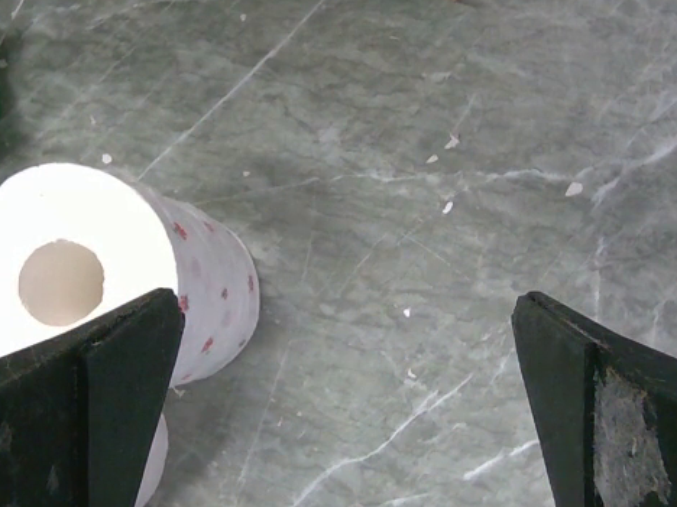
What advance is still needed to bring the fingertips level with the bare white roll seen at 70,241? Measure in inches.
2.8 in
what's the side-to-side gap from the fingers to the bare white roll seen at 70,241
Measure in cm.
Left by 12.8 cm
